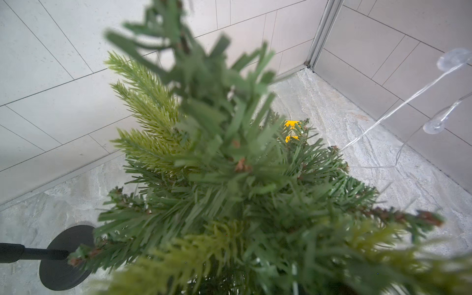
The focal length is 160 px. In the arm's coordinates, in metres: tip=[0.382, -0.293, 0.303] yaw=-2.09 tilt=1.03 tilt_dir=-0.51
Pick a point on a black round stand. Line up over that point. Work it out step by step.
Black round stand: at (59, 277)
Going straight down, the gripper lands at: (231, 260)
Error right in the image ≈ -0.340 m
Error up in the image ≈ -0.026 m
Image right, in the arm's axes = (cos(yaw), sin(yaw)) = (cos(-2.09), sin(-2.09)) = (-0.496, -0.868)
Image up, in the arm's axes = (-sin(yaw), cos(yaw)) = (0.868, -0.496)
Move = error right * image right + error up * image up = -0.340 * (-0.496, -0.868) + (-0.026) * (0.868, -0.496) = (0.146, 0.308) m
Target = tip + move = (0.382, -0.293) + (0.146, 0.308) = (0.528, 0.015) m
Length of the move = sqrt(0.146^2 + 0.308^2) = 0.341 m
Lined up to begin with (within 0.02 m)? 0.341 >= 0.02, so no
